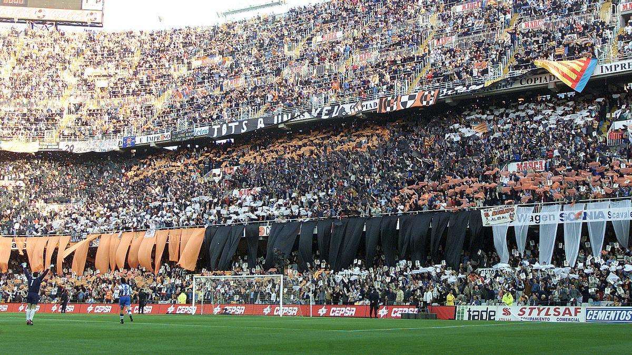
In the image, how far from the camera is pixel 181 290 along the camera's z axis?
139 feet

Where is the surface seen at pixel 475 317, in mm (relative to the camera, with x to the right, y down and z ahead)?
(6427, 5654, 29281)

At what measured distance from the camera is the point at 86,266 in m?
51.2

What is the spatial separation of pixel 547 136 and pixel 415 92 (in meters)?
9.11

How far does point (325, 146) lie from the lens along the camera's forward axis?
48500mm

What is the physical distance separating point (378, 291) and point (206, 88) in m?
28.0

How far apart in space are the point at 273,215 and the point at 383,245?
844cm

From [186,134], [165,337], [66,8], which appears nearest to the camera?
[165,337]

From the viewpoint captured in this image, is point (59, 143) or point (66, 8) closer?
point (59, 143)

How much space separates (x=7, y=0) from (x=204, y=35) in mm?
20774

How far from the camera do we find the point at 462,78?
4409 centimetres

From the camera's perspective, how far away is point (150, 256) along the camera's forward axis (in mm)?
45625

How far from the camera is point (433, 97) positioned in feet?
142

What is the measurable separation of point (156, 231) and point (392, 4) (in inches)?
939

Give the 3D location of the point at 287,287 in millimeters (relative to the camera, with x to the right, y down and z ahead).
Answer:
(-1474, 5785, 38094)

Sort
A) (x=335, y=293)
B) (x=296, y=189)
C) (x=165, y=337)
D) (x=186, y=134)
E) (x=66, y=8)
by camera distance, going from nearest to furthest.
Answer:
(x=165, y=337), (x=335, y=293), (x=296, y=189), (x=186, y=134), (x=66, y=8)

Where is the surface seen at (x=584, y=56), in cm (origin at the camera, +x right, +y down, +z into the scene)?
(1488, -671, 4031)

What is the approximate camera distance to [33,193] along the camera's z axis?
5638 cm

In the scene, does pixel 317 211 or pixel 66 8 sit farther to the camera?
pixel 66 8

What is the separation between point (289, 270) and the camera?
39844 millimetres

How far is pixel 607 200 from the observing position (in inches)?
1280

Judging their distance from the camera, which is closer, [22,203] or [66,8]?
[22,203]

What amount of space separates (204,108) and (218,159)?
15.6 feet
